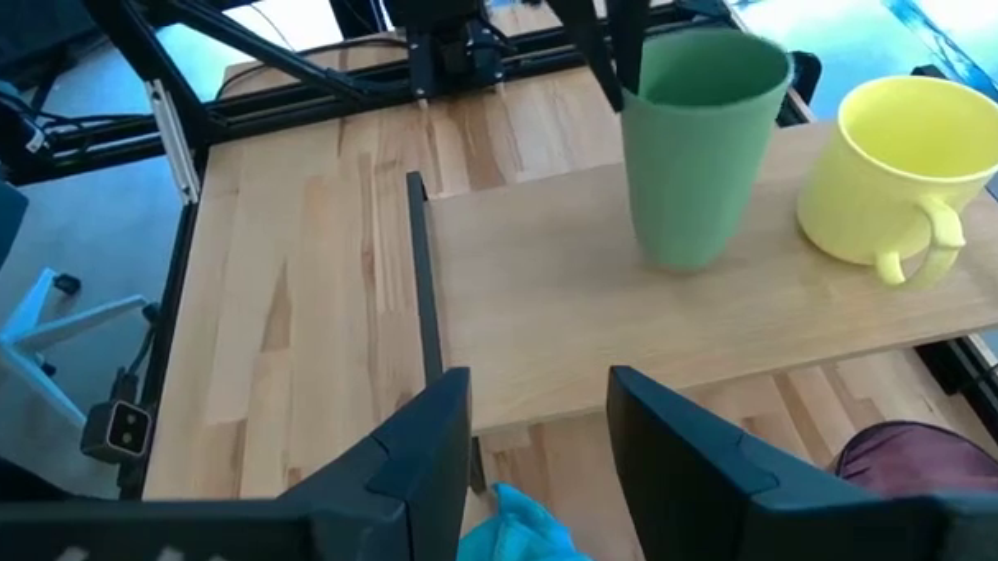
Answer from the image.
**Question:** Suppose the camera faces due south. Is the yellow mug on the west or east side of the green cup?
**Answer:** west

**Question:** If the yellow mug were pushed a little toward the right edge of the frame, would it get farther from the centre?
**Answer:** yes

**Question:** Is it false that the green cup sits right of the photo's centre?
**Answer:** no

